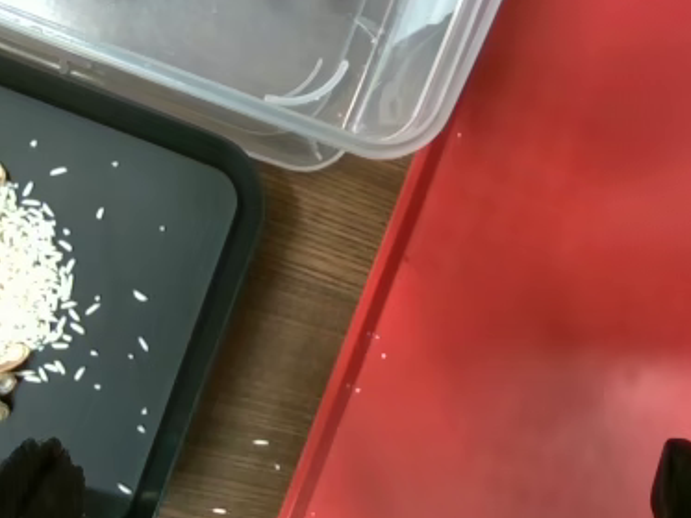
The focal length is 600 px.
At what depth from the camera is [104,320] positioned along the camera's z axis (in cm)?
25.2

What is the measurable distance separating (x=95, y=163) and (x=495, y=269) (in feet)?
0.588

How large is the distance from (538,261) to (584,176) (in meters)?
0.046

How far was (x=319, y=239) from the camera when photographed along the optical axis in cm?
26.6

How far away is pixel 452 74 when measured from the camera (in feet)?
0.536

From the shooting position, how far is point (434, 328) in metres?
0.277

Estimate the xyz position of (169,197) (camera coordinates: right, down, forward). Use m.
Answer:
(-0.072, -0.026, 0.251)

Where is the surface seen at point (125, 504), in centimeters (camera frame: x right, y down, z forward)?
(-9.5, 10.6, 26.1)

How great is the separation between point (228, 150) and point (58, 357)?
111mm

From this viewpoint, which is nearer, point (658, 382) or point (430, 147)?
point (430, 147)

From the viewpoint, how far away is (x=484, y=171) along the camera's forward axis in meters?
0.273

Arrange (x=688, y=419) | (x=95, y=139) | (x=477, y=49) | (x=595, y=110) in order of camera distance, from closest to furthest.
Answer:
(x=477, y=49), (x=95, y=139), (x=595, y=110), (x=688, y=419)

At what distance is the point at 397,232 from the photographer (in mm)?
264

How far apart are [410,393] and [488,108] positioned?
5.33 inches

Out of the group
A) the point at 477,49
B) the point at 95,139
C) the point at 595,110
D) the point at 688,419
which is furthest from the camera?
the point at 688,419

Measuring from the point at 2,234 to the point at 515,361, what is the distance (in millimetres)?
229

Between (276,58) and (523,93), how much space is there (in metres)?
0.112

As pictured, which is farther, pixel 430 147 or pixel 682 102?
pixel 682 102

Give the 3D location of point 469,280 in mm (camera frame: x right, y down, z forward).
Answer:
(58, 10, 277)

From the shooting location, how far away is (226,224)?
25.7cm

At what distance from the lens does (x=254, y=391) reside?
26.9 cm

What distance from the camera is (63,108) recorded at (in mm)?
241

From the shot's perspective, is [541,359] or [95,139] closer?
[95,139]
